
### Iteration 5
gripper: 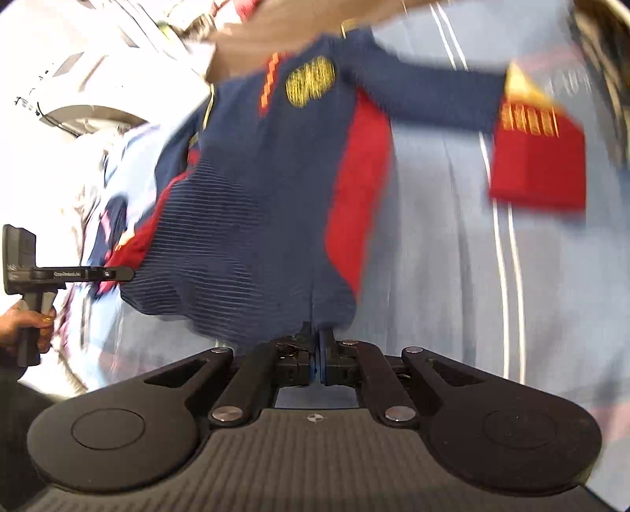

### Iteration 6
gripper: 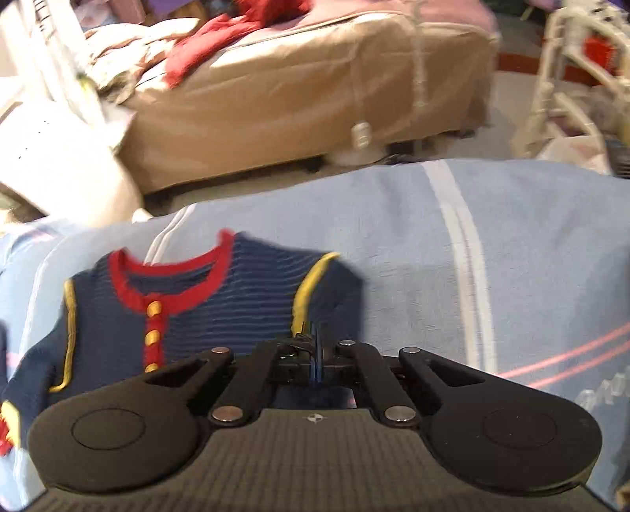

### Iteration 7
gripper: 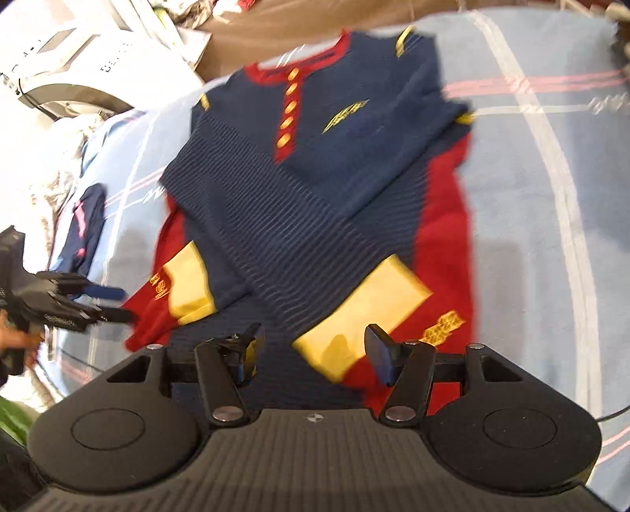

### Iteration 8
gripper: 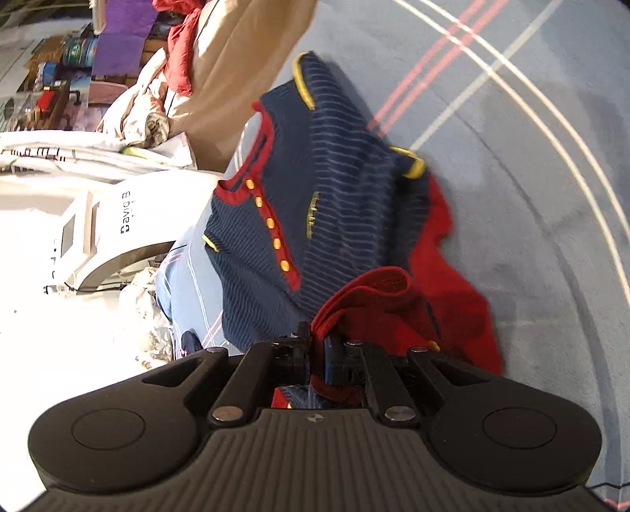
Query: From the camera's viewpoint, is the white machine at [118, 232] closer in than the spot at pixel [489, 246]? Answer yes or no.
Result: no
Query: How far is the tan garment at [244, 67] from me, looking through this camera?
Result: Maybe 84.9 cm.
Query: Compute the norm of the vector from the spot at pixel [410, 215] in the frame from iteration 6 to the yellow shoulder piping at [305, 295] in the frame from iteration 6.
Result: I'd say 12.3 cm.
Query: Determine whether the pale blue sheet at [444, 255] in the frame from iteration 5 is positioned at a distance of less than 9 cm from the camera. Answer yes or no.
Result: no
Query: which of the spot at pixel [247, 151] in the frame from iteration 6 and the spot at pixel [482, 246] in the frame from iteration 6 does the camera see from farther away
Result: I'd go with the spot at pixel [247, 151] in the frame from iteration 6.
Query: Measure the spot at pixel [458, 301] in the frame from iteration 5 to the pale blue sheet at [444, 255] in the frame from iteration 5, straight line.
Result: Close to 3.6 cm.
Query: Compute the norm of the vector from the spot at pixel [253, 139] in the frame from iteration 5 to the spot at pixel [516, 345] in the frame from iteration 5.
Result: I get 39.0 cm.
